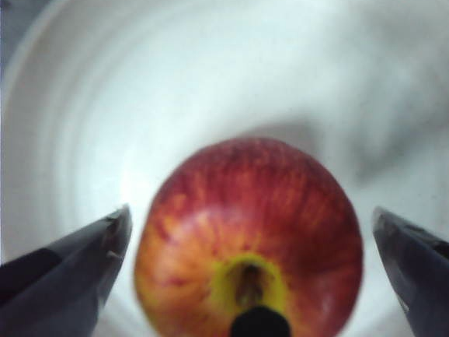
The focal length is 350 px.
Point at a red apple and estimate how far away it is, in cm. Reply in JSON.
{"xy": [250, 236], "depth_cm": 8.7}
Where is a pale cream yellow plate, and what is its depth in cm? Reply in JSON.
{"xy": [116, 81], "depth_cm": 14.7}
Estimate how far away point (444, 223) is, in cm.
15.5
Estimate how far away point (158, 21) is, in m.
0.141
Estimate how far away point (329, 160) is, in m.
0.150
